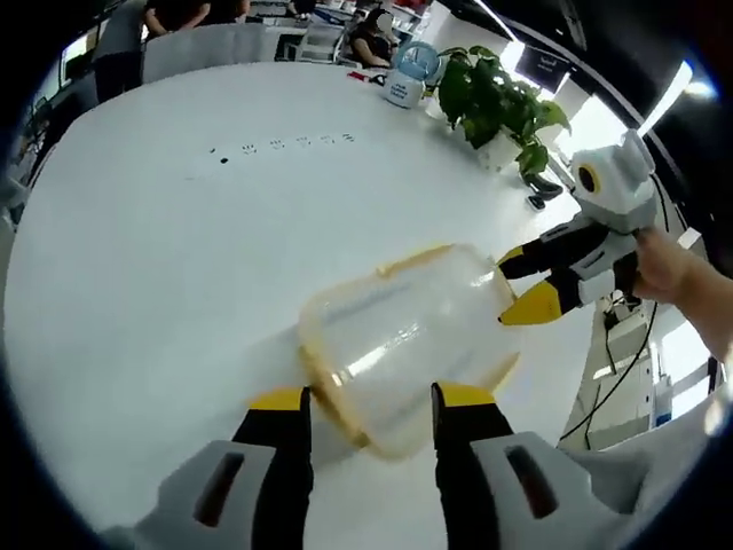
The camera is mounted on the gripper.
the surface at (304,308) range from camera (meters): 0.19
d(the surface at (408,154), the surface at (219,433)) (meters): 0.47
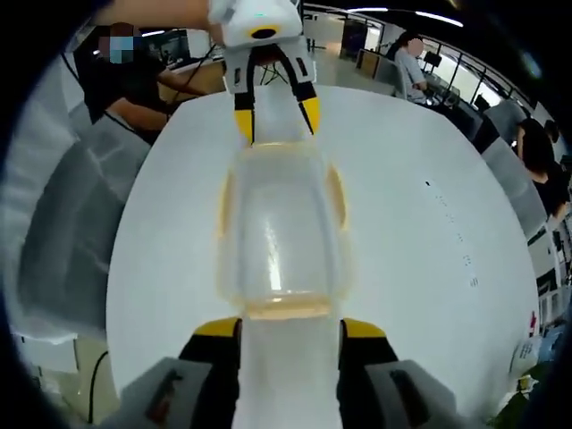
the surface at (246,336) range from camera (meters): 0.17
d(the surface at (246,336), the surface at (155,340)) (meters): 0.12
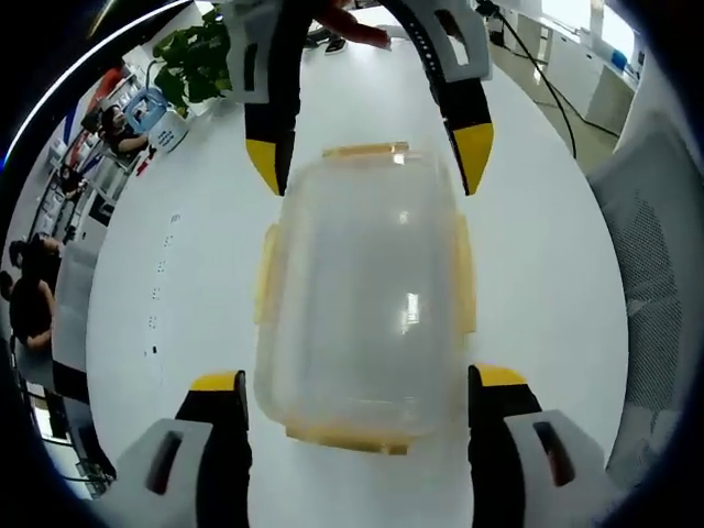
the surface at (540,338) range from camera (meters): 0.14
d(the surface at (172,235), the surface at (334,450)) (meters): 0.36
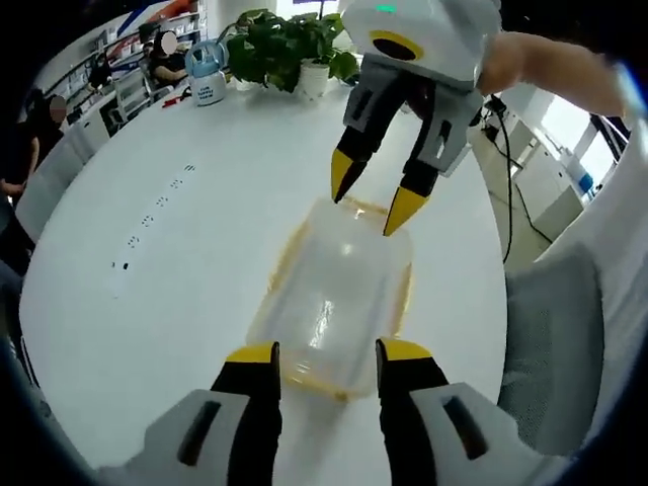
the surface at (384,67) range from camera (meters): 0.11
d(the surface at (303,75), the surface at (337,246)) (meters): 0.44
